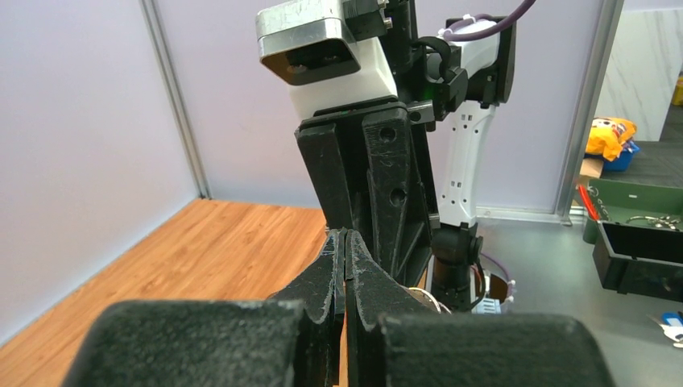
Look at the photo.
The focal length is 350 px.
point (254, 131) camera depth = 97.1 cm.
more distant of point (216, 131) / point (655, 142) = Point (655, 142).
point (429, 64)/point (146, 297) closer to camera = Point (429, 64).
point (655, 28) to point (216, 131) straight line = 385.5 cm.
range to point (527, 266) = 68.8 cm.
